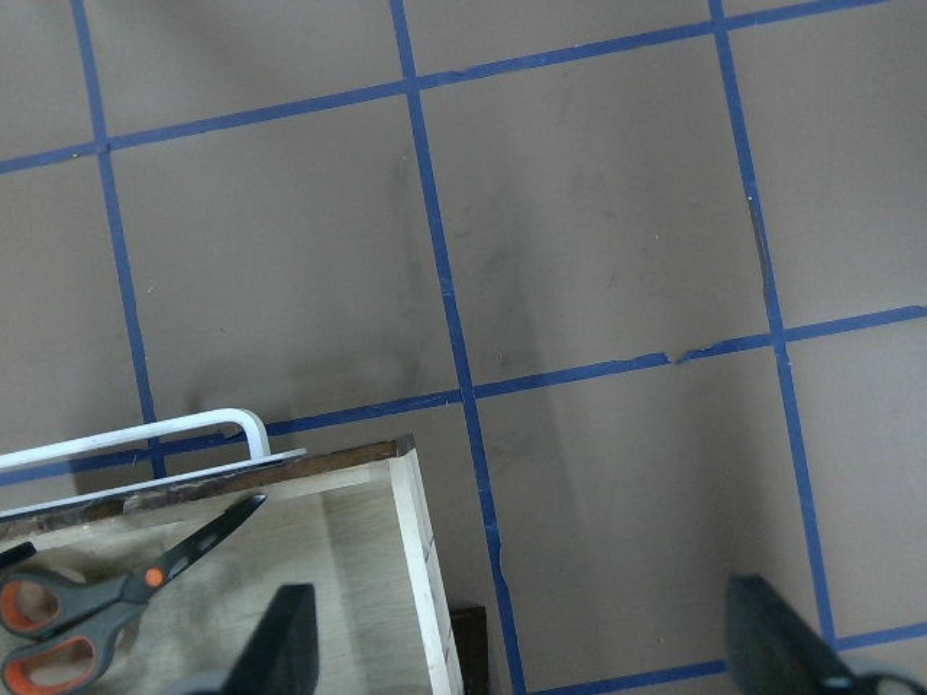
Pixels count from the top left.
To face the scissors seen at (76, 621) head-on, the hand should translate 22.1cm to the left and 10.5cm down.
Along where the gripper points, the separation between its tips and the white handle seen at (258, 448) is 20.9cm.
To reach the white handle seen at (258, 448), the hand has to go left.
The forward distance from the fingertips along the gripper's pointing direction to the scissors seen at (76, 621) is 18.7cm.
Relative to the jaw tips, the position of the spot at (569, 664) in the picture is lower.
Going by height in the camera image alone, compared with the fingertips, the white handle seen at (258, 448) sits higher.
